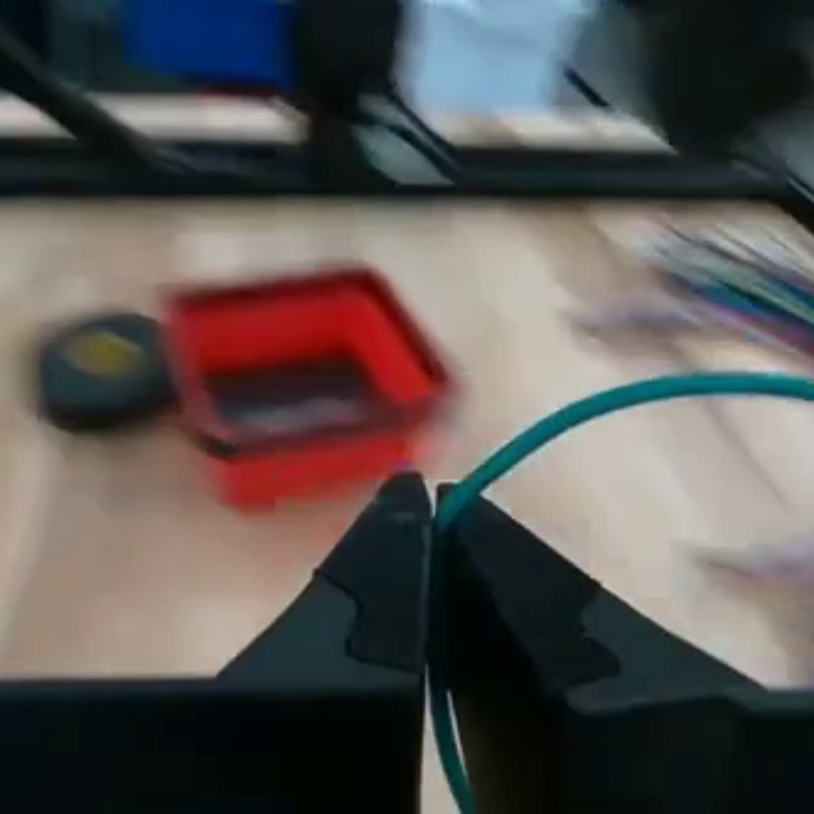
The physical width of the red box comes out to 11.6 cm.
